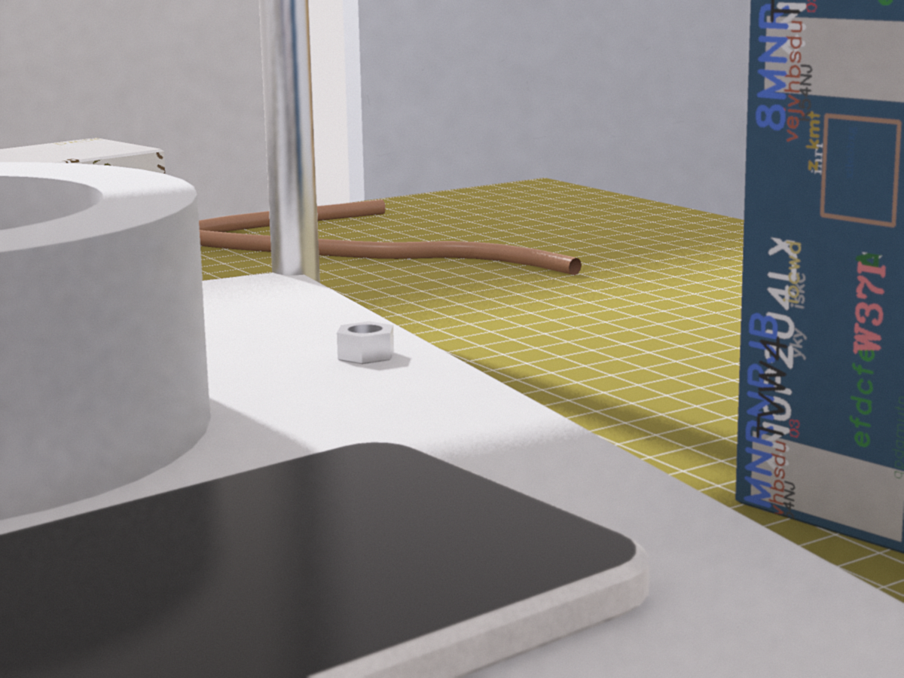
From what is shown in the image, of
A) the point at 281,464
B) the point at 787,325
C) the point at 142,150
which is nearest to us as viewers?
the point at 281,464

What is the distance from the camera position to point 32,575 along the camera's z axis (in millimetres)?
236

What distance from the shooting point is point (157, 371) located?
301 mm

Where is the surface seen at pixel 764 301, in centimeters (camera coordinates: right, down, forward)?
(6.0, -0.7, 30.6)

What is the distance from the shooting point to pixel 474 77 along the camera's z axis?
1.625 m

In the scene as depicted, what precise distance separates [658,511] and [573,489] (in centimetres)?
1.9

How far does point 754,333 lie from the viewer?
310 millimetres

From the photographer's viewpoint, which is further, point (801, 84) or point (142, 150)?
point (142, 150)

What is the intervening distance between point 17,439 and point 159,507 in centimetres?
3.4

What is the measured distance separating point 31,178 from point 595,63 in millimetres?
1403

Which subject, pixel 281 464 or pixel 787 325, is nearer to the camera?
pixel 281 464

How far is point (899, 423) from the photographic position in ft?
0.949

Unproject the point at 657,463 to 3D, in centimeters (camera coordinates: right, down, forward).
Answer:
(4.5, 2.7, 34.5)

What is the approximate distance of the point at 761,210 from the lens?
0.993 feet

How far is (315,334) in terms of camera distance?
0.401 metres

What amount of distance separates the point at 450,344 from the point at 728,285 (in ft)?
0.366

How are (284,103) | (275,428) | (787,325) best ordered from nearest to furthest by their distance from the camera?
(787,325) < (275,428) < (284,103)

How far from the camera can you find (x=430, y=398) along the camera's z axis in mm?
347

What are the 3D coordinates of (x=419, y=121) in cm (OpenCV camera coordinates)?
(-3.3, -22.0, 160.0)

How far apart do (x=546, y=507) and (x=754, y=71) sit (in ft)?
0.316

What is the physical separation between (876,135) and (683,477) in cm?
9.0

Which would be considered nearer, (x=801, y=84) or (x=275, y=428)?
(x=801, y=84)

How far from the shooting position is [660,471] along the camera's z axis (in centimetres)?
29.9
